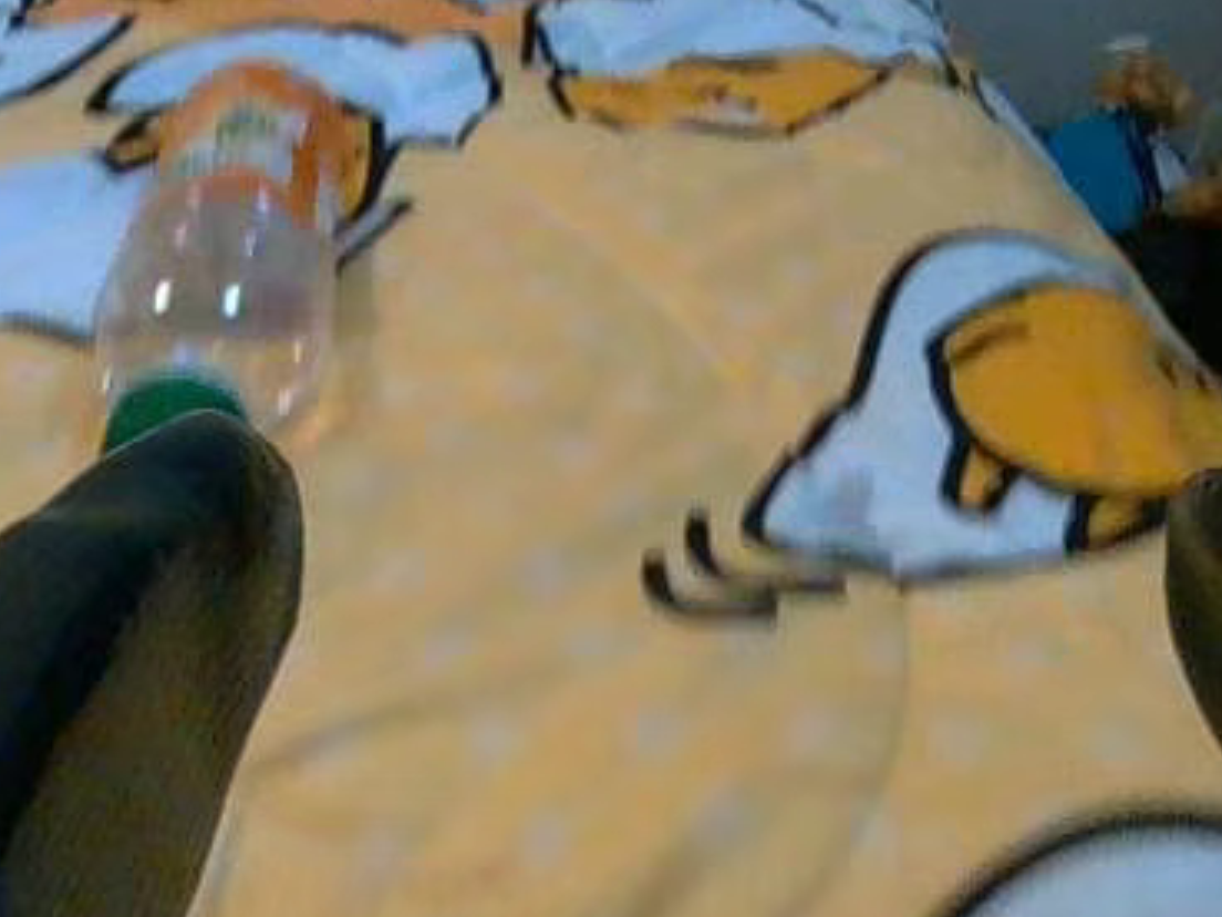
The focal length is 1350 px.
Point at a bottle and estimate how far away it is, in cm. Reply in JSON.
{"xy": [214, 313], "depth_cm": 30.6}
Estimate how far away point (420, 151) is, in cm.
44.3
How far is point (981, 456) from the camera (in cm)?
32.1
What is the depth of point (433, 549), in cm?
28.6
